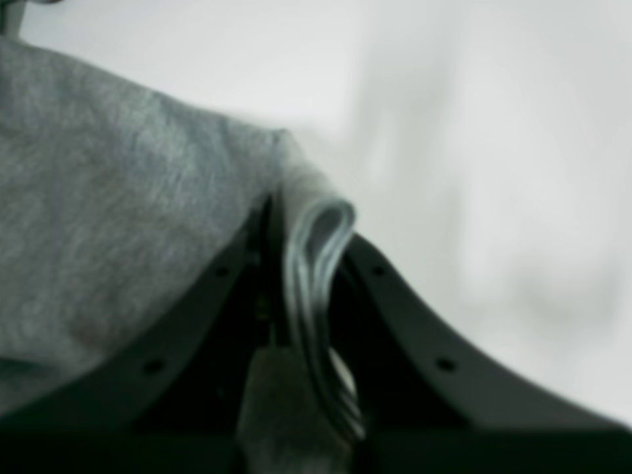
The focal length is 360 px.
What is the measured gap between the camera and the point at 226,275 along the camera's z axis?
0.09 meters

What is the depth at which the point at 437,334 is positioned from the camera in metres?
0.07

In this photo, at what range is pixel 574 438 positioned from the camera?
0.129ft

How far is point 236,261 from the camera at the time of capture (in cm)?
8.9

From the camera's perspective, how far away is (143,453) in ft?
0.13

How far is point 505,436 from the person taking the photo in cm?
3.9

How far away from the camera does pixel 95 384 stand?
0.175ft

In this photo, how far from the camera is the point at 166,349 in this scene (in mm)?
62
